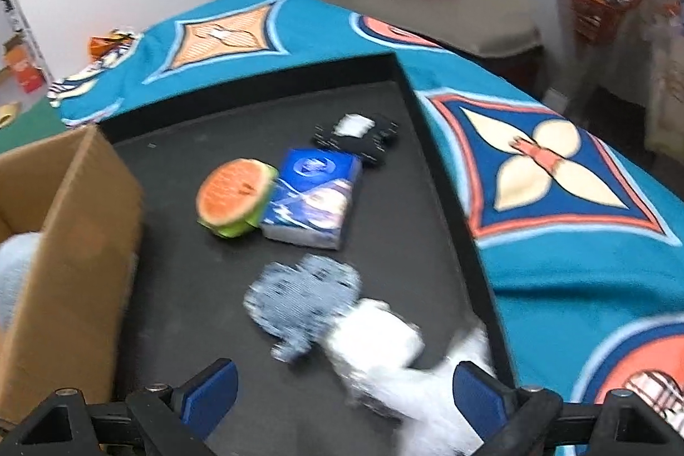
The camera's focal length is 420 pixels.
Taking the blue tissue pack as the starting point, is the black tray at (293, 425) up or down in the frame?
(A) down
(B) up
A

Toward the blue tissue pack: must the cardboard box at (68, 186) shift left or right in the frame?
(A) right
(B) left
A

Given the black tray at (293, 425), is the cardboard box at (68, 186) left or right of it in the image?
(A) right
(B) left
B

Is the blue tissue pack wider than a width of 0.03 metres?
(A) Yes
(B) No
A

